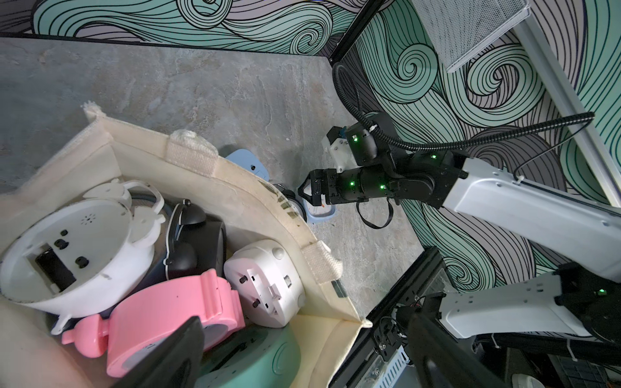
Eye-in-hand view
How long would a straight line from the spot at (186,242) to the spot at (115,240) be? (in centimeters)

5.6 cm

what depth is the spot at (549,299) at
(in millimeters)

299 mm

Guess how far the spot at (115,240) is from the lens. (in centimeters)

17.8 cm

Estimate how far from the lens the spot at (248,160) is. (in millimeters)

443 mm

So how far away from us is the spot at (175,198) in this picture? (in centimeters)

24.4 cm

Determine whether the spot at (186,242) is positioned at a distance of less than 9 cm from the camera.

no

